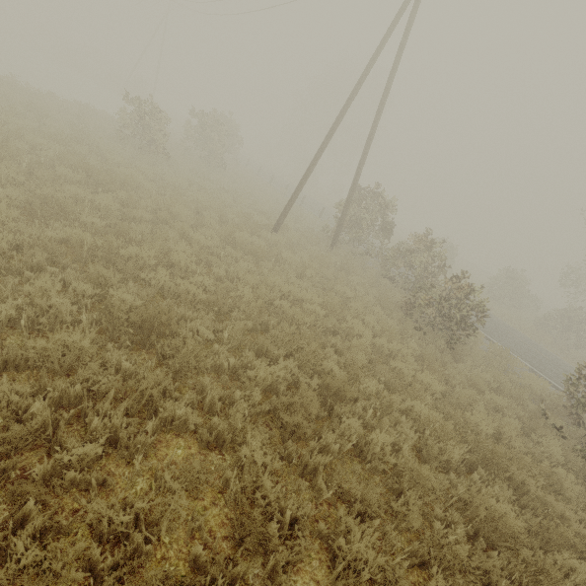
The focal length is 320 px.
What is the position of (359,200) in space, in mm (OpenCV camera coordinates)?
(3437, -4735, 16390)

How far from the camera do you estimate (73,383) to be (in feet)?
12.0

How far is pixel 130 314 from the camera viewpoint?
4379 millimetres

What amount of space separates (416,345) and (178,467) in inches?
297

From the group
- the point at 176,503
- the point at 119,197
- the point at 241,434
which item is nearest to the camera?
the point at 176,503

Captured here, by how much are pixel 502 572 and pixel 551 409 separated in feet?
26.7

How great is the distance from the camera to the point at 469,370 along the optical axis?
983 cm

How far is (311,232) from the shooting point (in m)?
16.4

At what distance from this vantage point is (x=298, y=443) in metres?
4.60

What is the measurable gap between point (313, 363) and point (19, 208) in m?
6.77

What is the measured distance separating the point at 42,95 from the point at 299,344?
62.6ft

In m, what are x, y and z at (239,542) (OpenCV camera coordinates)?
(-0.53, 2.48, 3.08)

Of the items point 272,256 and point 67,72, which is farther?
point 67,72

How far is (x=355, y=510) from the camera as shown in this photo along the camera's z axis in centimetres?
370

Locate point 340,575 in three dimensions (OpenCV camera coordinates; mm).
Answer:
(486, 2873, 3128)

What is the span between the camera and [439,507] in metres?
4.51

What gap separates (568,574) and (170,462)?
5.83m

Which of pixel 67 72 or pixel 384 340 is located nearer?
pixel 384 340

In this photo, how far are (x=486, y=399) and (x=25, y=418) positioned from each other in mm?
9268

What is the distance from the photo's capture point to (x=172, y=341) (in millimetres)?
4459

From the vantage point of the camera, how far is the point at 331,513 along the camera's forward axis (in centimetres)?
386

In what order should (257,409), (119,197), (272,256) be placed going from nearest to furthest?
(257,409) < (119,197) < (272,256)

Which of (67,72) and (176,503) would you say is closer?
(176,503)
